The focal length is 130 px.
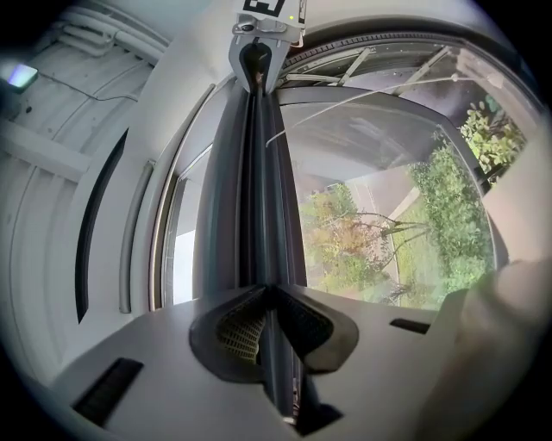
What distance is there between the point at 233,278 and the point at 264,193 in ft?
0.287

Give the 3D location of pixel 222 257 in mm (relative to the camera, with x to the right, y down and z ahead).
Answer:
(-48, 35, 111)

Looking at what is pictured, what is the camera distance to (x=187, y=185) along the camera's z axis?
69.1 cm

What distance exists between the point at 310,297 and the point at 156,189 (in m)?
0.217

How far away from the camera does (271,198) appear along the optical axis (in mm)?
132

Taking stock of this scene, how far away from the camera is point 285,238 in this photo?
0.127 m

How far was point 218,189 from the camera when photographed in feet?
0.417

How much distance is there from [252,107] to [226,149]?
4.31 inches

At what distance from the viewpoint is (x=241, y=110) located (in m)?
0.165

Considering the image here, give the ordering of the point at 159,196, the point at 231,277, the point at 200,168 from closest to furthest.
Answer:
the point at 231,277 < the point at 159,196 < the point at 200,168

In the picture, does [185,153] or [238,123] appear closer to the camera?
[238,123]

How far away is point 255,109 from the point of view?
0.562 feet

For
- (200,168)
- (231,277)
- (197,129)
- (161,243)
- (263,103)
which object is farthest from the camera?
(200,168)

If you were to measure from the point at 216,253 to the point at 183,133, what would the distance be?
0.741 ft

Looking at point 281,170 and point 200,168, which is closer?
point 281,170

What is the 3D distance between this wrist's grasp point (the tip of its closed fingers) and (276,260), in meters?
0.019

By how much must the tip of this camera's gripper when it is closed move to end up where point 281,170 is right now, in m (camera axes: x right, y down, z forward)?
(-0.001, -0.110, 0.035)

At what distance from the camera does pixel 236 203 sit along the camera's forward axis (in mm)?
128

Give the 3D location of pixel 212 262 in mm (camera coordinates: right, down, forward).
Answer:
(-57, 38, 109)

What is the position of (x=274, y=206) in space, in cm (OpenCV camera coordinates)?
(-0.1, -1.4, 13.1)

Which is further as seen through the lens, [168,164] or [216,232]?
[168,164]

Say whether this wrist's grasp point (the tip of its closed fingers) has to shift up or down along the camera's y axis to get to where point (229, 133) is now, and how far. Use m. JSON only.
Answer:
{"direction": "up", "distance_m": 0.168}

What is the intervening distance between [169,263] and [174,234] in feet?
0.475

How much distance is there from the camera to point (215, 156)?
0.142 meters

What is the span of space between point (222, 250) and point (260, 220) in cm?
4.5

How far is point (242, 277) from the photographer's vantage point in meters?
0.113
